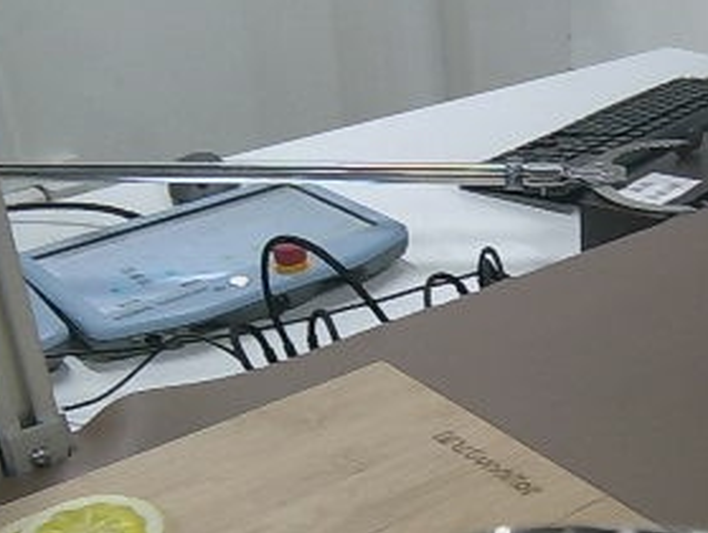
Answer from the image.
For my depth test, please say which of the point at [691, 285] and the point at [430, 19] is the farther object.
the point at [430, 19]
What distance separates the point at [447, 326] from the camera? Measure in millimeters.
706 millimetres
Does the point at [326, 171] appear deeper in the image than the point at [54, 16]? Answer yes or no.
no
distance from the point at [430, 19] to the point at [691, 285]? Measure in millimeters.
2045 millimetres
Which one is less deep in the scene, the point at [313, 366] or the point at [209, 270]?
the point at [313, 366]
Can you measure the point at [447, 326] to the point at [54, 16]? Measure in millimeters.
2034 millimetres
